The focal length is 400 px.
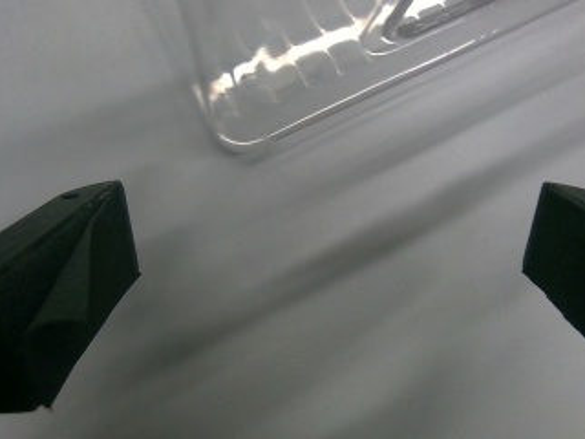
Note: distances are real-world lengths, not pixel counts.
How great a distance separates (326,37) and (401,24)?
0.081ft

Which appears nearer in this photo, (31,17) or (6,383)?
(6,383)

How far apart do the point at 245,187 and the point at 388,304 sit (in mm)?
51

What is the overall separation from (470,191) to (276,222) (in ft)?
0.194

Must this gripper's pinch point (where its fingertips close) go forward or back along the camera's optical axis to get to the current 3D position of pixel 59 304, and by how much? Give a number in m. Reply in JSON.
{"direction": "back", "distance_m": 0.043}

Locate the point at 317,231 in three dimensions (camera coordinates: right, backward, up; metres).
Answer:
(0.007, -0.110, -0.003)

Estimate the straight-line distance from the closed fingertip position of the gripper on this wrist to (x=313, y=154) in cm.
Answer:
1.5

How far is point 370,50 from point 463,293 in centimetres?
7.7

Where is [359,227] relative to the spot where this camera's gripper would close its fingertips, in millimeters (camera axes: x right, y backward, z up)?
(9, -4, -7)

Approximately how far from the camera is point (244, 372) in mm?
103

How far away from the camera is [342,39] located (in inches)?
4.65

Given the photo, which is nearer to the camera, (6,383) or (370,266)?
(6,383)

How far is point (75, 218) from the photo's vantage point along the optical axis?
7.0 centimetres

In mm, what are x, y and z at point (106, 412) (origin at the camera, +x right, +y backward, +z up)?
(-45, -98, -47)

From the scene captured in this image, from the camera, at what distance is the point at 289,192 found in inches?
4.34

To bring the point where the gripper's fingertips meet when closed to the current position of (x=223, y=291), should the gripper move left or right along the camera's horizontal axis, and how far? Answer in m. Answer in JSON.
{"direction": "left", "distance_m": 0.028}

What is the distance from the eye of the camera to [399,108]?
0.117 metres

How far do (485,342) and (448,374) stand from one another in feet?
0.047

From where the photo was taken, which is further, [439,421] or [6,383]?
[439,421]

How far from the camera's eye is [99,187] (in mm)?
80

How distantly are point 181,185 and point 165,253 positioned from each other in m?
0.018

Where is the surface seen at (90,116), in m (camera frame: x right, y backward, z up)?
(-0.053, -0.107, 0.027)

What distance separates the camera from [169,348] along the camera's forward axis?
0.101 m

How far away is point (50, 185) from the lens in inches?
4.06

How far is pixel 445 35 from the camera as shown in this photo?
12.2 centimetres
